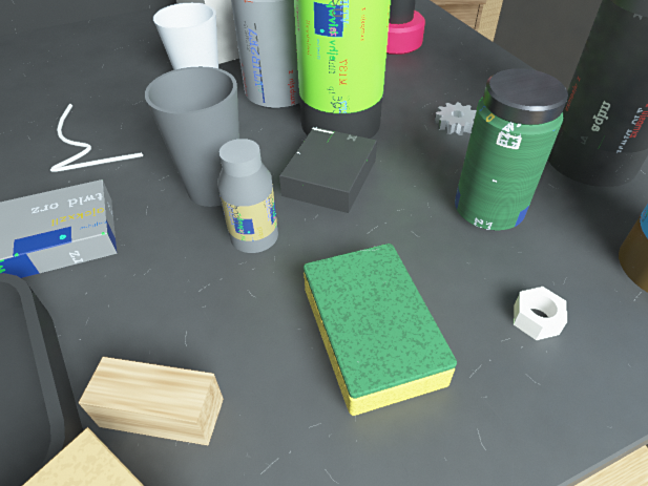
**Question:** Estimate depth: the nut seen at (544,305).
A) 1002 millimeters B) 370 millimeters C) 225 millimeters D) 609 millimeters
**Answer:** B

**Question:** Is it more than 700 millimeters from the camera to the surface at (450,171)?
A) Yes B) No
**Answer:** B

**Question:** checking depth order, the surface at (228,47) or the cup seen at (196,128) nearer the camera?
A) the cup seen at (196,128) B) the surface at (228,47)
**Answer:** A

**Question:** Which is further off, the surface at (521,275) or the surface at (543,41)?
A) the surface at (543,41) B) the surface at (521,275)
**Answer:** A

